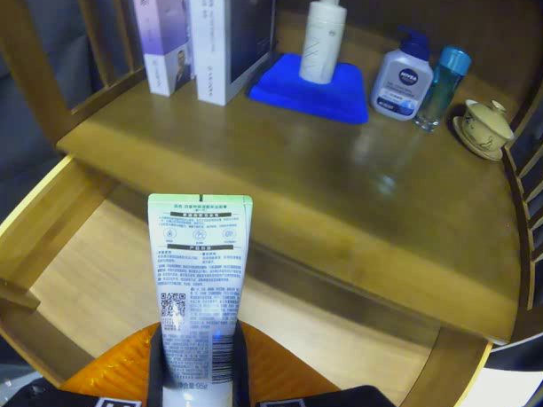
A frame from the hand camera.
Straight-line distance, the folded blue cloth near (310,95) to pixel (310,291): 24.8 centimeters.
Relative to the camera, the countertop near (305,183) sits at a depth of 24.9 centimeters.
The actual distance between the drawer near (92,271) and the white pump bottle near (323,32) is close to 41.2 centimeters.
